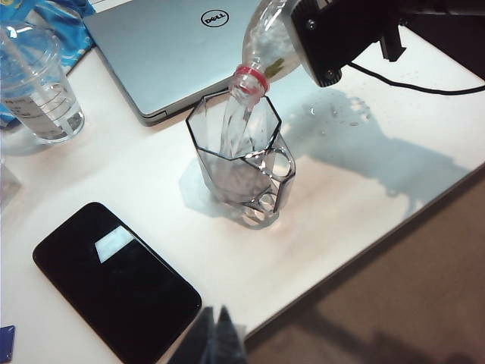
What forward advance puts the fingertips level with the silver laptop seen at column 172, row 51?
Answer: 42.6 cm.
What's the lateral misalignment of the black phone seen at column 130, row 296 relative to the jaws?
Answer: 9.9 cm to the left.
Quick sanity check: is the bottle seen at column 270, row 57 closer than 10 cm to the end effector tips? Answer yes or no.
Answer: No.
